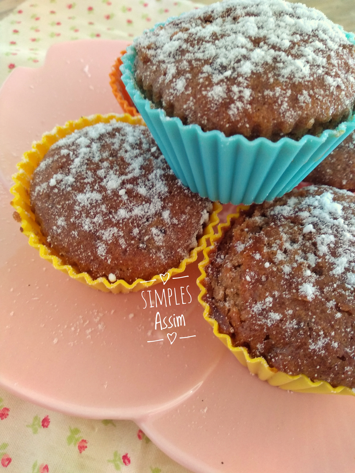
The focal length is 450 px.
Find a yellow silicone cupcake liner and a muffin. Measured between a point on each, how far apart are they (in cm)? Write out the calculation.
Yellow silicone cupcake liner: at (34, 227), depth ~ 14.5 cm
Muffin: at (109, 205), depth ~ 13.9 cm
Difference in the image plane ~ 2.6 cm
Depth difference = 14.5 - 13.9 = 0.6 cm
Straight-line distance = sqrt(difference in the image plane**2 + depth difference**2) = sqrt(2.6**2 + 0.6**2) = 2.7 cm
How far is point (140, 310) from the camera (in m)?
0.148
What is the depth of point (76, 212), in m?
0.138
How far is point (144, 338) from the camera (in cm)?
14.3
